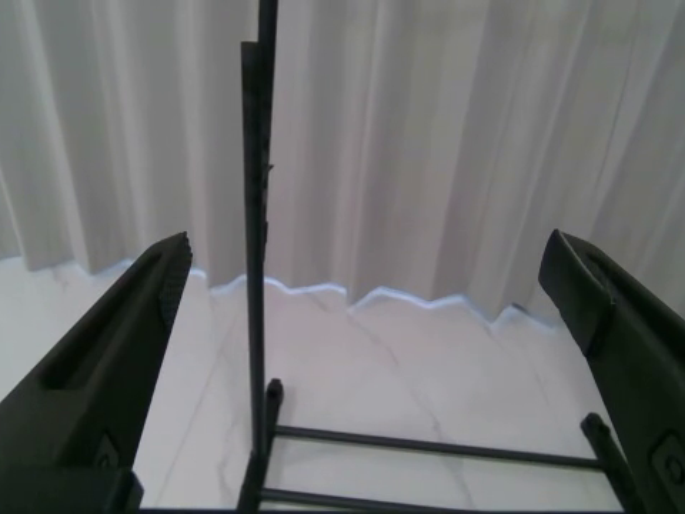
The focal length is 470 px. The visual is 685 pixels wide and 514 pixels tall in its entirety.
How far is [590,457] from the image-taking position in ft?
3.218

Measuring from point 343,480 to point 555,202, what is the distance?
2.876 feet

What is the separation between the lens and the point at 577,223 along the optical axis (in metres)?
1.235

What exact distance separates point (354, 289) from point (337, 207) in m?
0.241

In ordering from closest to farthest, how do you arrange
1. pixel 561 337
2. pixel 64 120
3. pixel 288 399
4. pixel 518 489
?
pixel 518 489 < pixel 288 399 < pixel 64 120 < pixel 561 337

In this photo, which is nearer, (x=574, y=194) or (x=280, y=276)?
(x=574, y=194)

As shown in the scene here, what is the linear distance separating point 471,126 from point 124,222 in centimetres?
101.9

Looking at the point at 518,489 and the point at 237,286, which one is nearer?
the point at 518,489

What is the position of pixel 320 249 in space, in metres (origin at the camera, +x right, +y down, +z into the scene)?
(-0.064, -0.021, 1.363)

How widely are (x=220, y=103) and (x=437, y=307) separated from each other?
836 mm

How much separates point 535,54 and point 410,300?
728mm

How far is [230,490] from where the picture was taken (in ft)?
2.753

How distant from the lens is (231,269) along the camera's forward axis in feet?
4.562

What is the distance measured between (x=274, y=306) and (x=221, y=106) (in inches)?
22.18

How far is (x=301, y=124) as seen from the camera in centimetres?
118.0

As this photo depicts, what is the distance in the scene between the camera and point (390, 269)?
1388 millimetres

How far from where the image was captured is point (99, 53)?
1.142 metres

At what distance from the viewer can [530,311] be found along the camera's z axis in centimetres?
139.4

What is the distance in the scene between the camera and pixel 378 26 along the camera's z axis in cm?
105.4

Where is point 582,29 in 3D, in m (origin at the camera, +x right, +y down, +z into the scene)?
(0.535, -0.506, 1.036)

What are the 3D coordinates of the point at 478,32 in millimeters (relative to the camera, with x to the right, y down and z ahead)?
(312, -513, 1060)

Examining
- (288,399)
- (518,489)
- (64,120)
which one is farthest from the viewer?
(64,120)

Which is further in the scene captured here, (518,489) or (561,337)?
(561,337)
